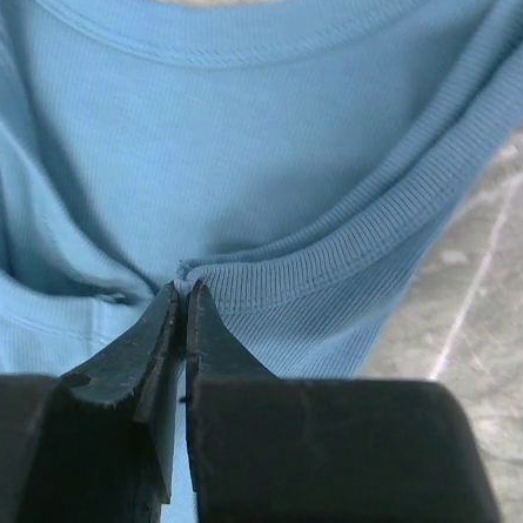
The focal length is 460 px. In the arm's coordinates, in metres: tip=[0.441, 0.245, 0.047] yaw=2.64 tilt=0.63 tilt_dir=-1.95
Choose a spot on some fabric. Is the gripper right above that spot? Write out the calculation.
Fabric: pixel (123, 143)
Going straight down, the gripper lands at: (195, 267)
Offset right in the image ≈ -0.025 m
Offset up in the image ≈ 0.046 m
Image right, in the arm's axes = (cos(yaw), sin(yaw)) = (cos(2.64), sin(2.64)) = (-0.877, 0.481)
Image up, in the arm's axes = (-sin(yaw), cos(yaw)) = (-0.481, -0.877)
Move = offset right * image right + offset up * image up = -0.025 * (-0.877, 0.481) + 0.046 * (-0.481, -0.877) = (0.000, -0.052) m
Goal = tip + move = (0.441, 0.245) + (0.000, -0.052) = (0.441, 0.193) m
Distance to move = sqrt(0.000^2 + (-0.052)^2) = 0.052 m
Lined up (within 0.02 m)? 0.052 >= 0.02, so no
